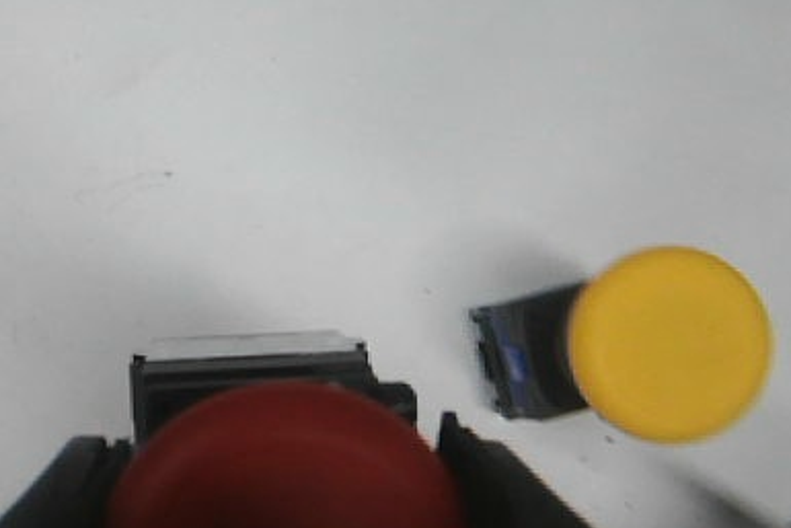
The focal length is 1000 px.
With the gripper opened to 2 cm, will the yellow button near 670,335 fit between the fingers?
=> no
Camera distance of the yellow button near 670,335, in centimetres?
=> about 18.8 cm
